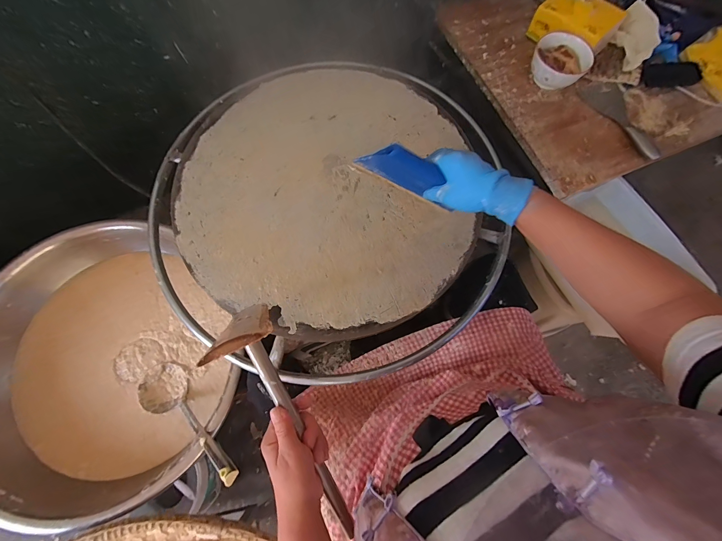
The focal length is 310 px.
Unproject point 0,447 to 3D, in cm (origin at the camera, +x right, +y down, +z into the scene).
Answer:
(-74.7, 36.8, 63.7)

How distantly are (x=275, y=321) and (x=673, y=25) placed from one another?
1142mm

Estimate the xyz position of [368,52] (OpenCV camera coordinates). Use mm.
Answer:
(27, -762, 1075)

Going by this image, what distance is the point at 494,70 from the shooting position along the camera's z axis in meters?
0.722

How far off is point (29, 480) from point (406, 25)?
5.001 ft

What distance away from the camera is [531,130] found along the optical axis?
67.3 centimetres

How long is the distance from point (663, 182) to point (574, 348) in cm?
80.6

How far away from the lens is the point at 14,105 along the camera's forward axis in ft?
2.403

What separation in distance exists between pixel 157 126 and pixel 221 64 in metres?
0.274

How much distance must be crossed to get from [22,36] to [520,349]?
3.895 ft

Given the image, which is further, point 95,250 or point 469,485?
point 95,250

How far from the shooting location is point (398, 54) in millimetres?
1070

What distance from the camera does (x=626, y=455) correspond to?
0.205m

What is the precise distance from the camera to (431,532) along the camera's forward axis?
0.793ft

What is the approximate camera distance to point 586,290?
371mm

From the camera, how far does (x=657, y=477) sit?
186mm

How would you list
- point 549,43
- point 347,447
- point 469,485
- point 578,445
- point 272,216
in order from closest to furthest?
point 578,445
point 469,485
point 347,447
point 272,216
point 549,43

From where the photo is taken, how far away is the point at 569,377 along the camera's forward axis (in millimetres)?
1029

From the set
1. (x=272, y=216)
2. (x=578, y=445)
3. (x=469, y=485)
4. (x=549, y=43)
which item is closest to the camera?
(x=578, y=445)

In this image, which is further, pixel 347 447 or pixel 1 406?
pixel 1 406

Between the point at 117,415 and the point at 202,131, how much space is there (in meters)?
0.659

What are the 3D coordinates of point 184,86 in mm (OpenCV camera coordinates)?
(-521, -542, 905)
